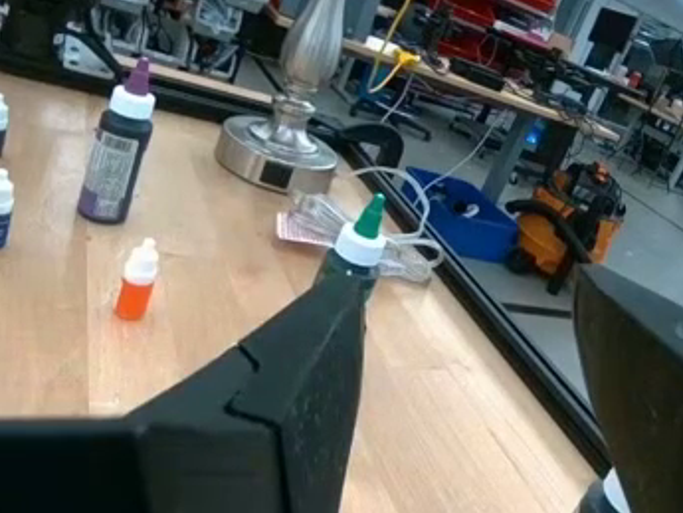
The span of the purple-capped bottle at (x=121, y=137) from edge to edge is 33 mm.
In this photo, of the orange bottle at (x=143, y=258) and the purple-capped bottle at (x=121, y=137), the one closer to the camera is the orange bottle.
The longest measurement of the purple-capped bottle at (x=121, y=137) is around 118 mm.
